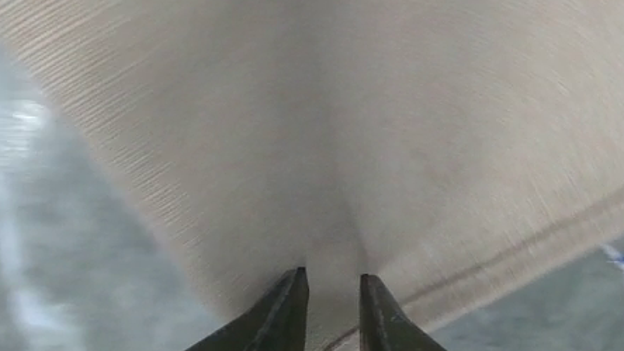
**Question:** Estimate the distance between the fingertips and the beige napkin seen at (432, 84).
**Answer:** I estimate 0.059 m.

